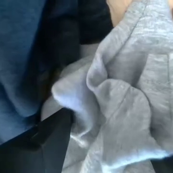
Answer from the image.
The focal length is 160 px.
What would it take, sideways and vertically, for the arm to point at the light grey garment near [131, 96]? Report lengths in cm. Tell me briefly. 0.9 centimeters right and 2.3 centimeters up, then it's aligned.
